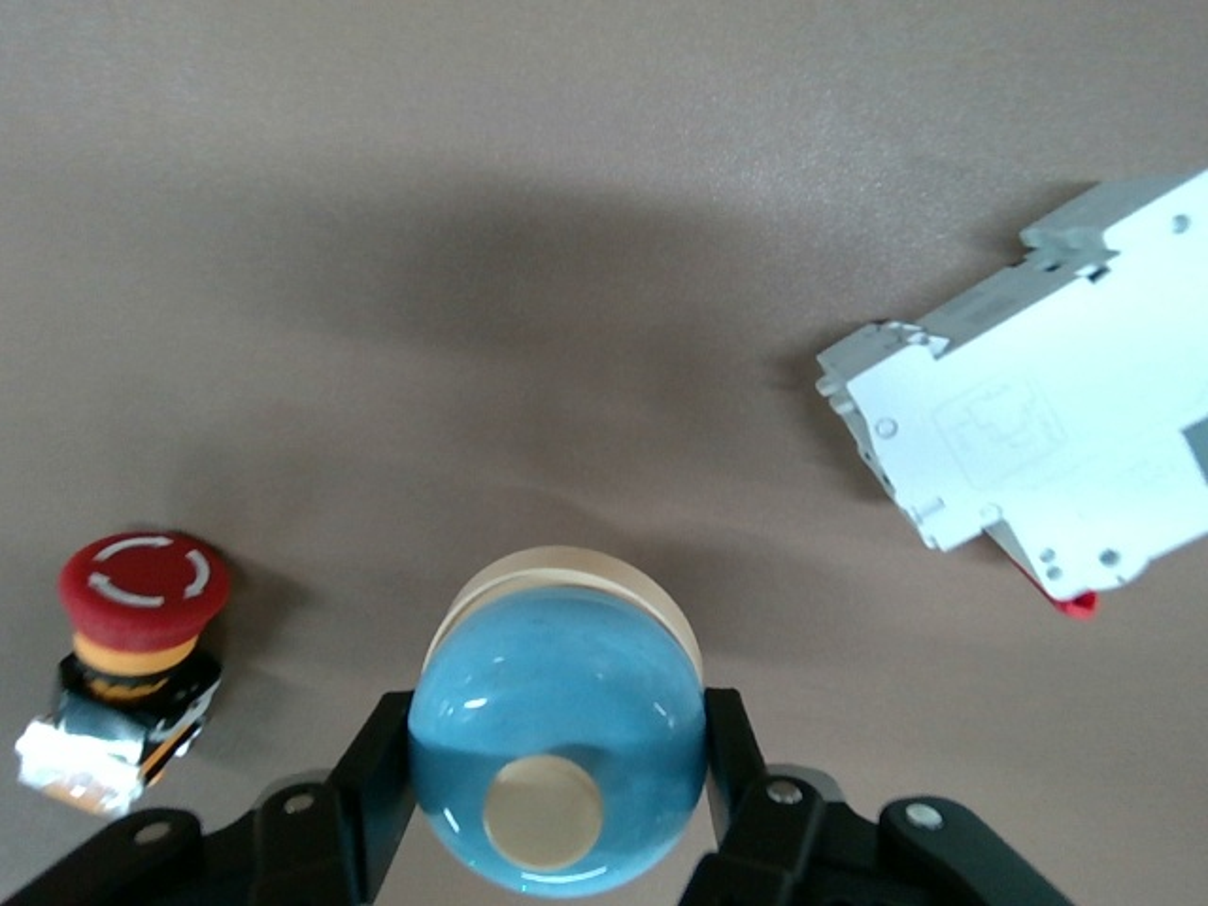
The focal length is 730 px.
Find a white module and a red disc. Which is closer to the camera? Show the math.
White module: pixel (1033, 416), depth ≈ 14.1 cm
Red disc: pixel (140, 589), depth ≈ 18.4 cm
Comparison: 14.1 < 18.4
Closer: white module
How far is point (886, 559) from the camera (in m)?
0.189
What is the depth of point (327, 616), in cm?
20.9
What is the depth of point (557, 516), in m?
0.194
